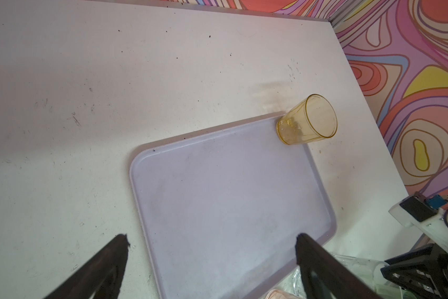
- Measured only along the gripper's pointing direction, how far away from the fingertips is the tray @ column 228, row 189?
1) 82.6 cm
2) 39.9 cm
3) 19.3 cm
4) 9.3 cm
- 3) 19.3 cm
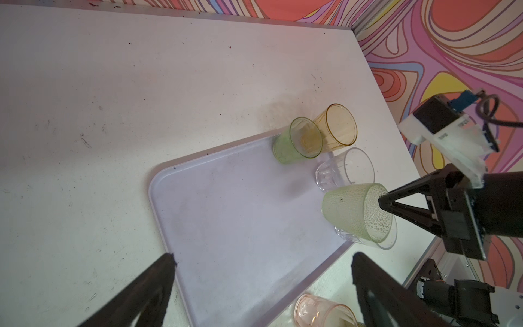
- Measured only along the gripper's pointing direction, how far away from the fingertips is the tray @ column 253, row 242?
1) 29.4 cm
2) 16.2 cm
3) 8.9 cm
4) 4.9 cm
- 2) 16.2 cm
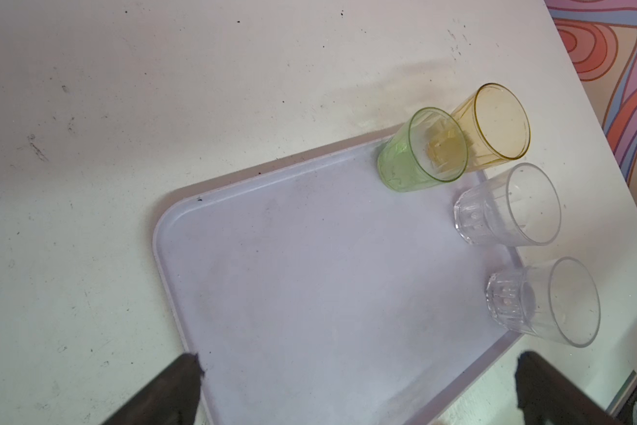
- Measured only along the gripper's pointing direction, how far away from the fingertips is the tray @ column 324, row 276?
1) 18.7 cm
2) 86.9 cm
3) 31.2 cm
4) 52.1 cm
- 1) 18.7 cm
